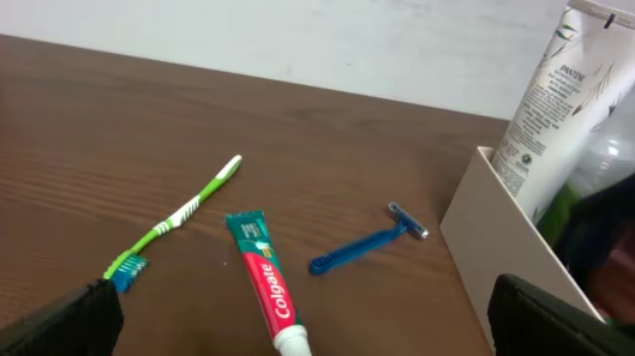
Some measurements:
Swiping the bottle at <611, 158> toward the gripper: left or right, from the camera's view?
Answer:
left
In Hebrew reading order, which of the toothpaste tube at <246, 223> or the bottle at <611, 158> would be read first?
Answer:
the bottle
